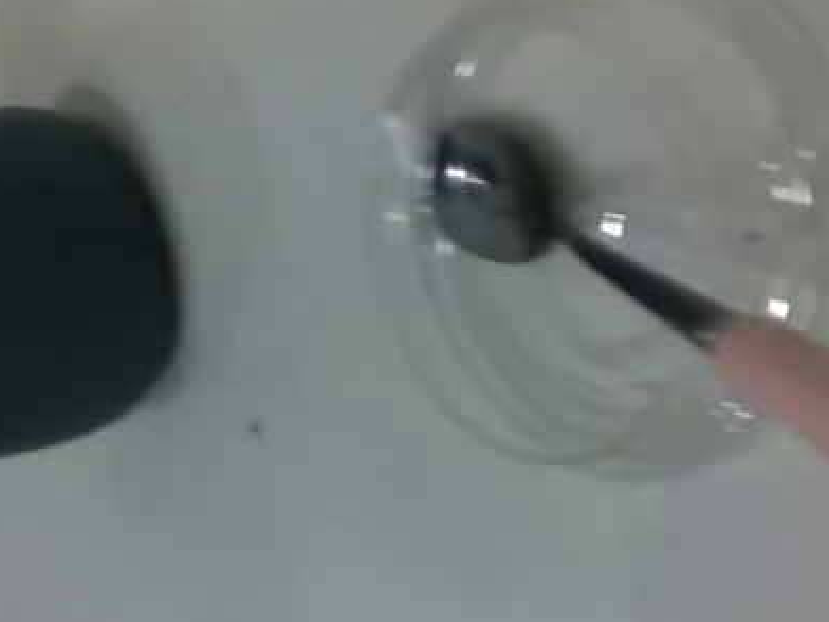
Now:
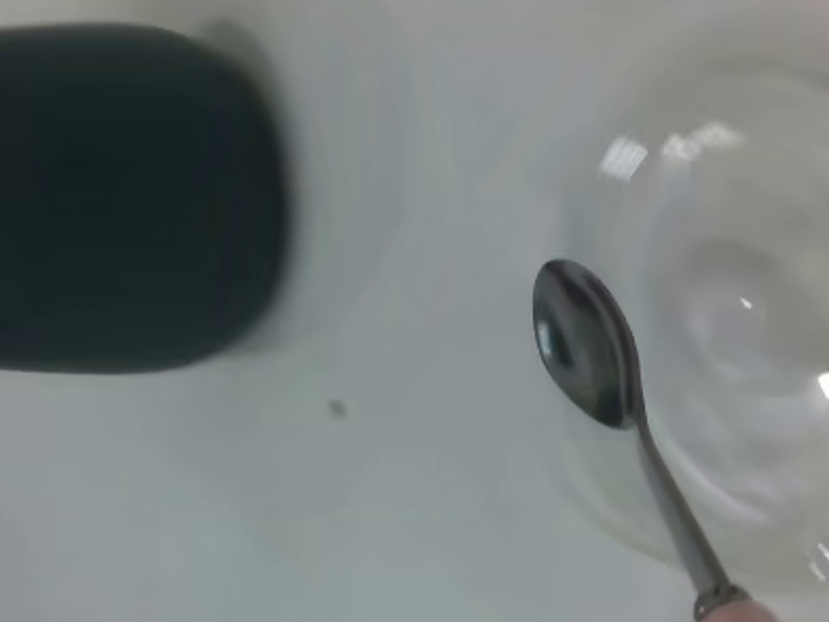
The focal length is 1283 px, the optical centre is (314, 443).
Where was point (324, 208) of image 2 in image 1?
[194, 237]
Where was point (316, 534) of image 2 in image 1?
[271, 557]
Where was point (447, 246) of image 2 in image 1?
[309, 238]
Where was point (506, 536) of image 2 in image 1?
[437, 505]
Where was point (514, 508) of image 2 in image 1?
[437, 475]
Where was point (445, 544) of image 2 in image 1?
[386, 531]
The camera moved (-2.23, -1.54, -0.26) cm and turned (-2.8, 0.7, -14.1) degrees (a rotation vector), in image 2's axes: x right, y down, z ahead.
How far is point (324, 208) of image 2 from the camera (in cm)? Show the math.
Same point in image 1: (194, 237)
Lens distortion: small
Without the rotation = (194, 237) rotated by (2.8, -0.7, 14.1) degrees = (239, 147)
Shift in x = 239 − 324 = -85 px
Pixels from centre = 239 − 314 = -75 px
Depth = (focal length × move right − pixels from centre × move ahead) / shift = (1283 × (-2.23) − (-75) × (-0.26)) / (-85) = (-2861.09 − 19.5) / (-85) = -2880.59 / (-85) = 33.9 cm
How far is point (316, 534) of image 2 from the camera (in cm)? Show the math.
Same point in image 1: (271, 557)
Lens distortion: small
Without the rotation = (271, 557) rotated by (2.8, -0.7, 14.1) degrees = (237, 479)
Shift in x = 237 − 316 = -79 px
Pixels from centre = 237 − 314 = -77 px
Depth = (focal length × move right − pixels from centre × move ahead) / shift = (1283 × (-2.23) − (-77) × (-0.26)) / (-79) = (-2861.09 − 20.02) / (-79) = -2881.11 / (-79) = 36.5 cm
